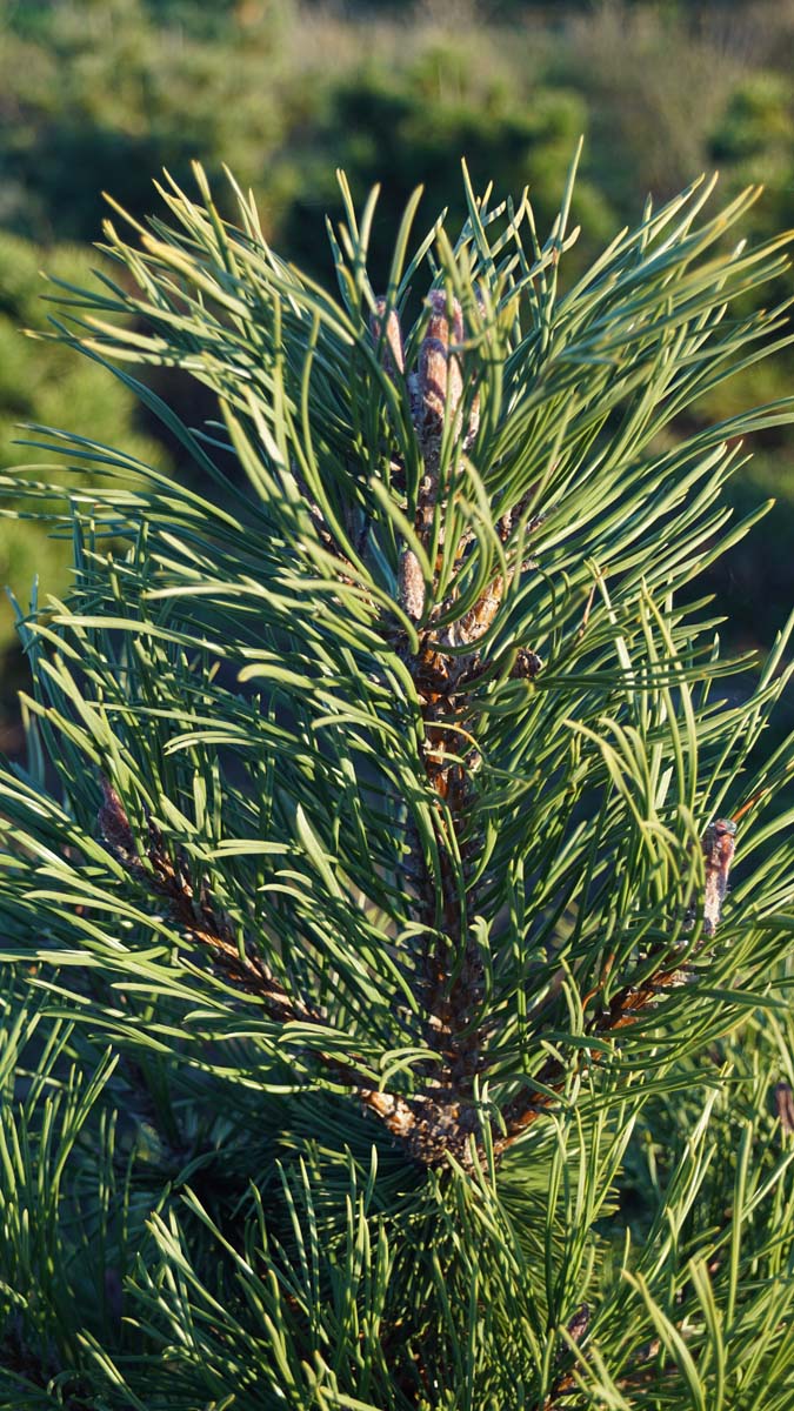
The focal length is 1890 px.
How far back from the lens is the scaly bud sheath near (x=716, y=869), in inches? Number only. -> 12.1
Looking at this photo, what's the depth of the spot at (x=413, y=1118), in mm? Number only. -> 368
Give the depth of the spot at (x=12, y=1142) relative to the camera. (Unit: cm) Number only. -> 36.0
